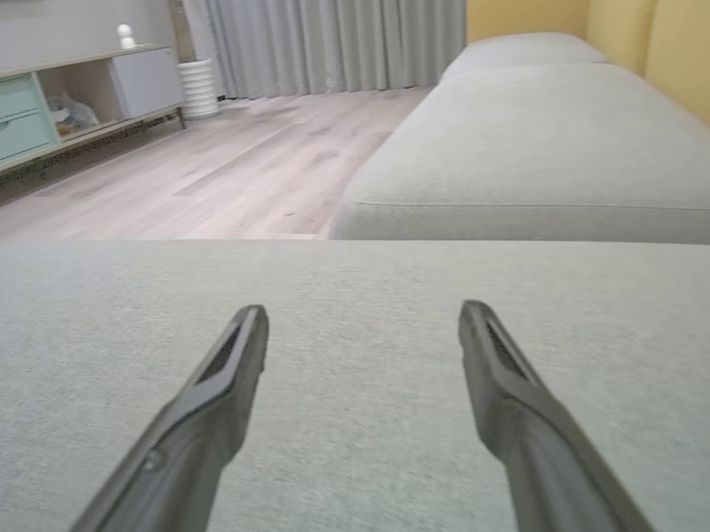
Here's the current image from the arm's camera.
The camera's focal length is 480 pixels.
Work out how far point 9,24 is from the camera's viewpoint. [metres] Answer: Around 2.257 metres.
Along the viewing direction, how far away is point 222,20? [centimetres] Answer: Maybe 367.6 centimetres.
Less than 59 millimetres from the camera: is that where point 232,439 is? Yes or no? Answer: no
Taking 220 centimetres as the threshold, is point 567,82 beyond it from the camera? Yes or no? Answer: no
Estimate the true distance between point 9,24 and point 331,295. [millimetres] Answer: Roughly 2786 millimetres.
